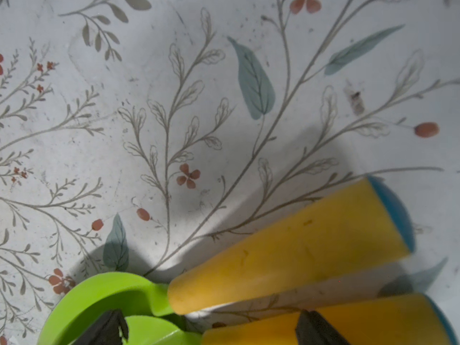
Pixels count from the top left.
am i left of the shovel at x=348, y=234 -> yes
